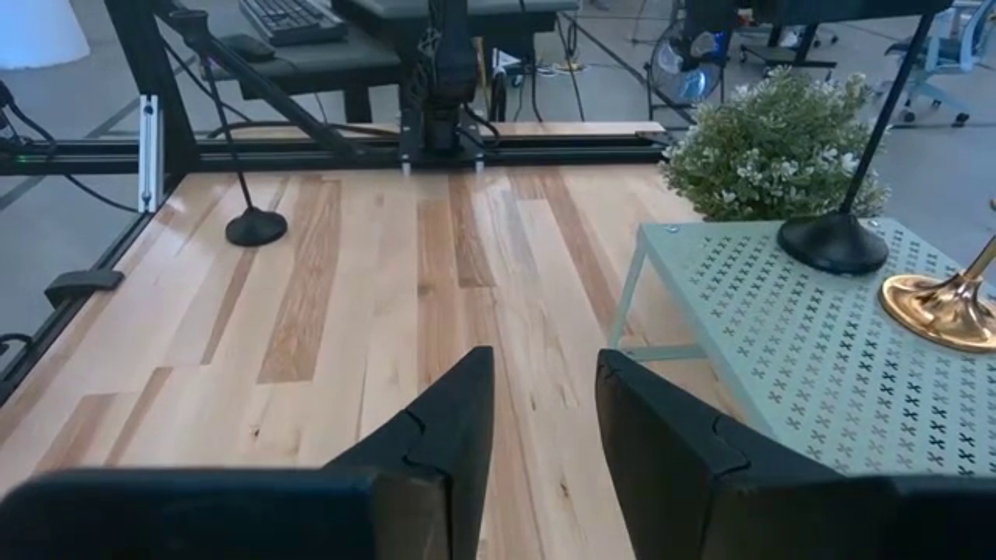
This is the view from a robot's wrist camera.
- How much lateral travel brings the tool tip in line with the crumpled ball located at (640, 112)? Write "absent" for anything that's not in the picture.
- absent
- what is distance of the leafy plant ball to the camera
Write "absent" for anything that's not in the picture.
- 42.3 centimeters.
